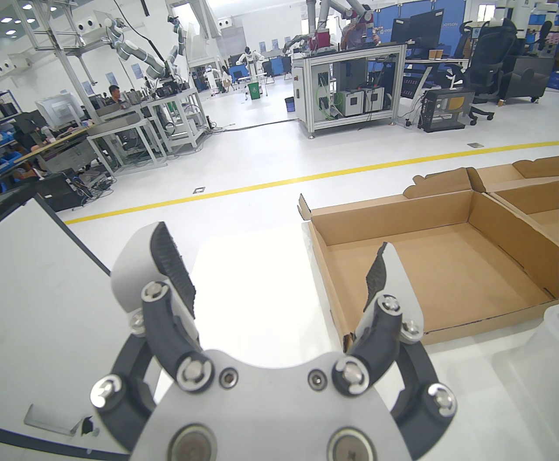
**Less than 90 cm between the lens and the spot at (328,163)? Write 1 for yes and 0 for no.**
0

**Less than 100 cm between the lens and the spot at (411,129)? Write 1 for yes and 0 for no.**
0

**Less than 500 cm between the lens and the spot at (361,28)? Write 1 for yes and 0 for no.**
1

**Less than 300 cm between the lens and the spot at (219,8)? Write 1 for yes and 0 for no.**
0

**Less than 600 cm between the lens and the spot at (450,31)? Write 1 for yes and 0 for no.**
1

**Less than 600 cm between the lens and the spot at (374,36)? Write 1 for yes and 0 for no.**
1

